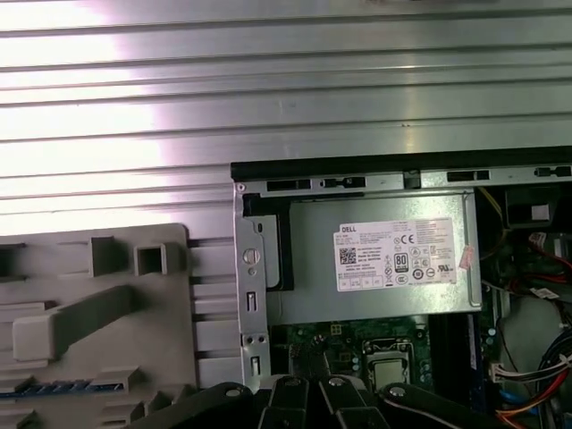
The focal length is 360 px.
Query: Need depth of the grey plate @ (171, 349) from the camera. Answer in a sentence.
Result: The z-distance from the camera to the grey plate @ (171, 349) is 36.9cm.
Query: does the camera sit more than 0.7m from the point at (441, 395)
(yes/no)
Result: no
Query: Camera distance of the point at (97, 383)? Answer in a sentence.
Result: In camera coordinates, the point at (97, 383) has a depth of 34.4cm.
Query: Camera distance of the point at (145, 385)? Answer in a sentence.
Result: The distance between the lens and the point at (145, 385) is 36.7cm.
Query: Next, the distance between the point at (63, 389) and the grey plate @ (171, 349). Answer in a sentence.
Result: Going straight from the point at (63, 389) to the grey plate @ (171, 349) covers 10.8cm.
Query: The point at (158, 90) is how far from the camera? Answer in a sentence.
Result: The distance from the camera to the point at (158, 90) is 38.3cm.
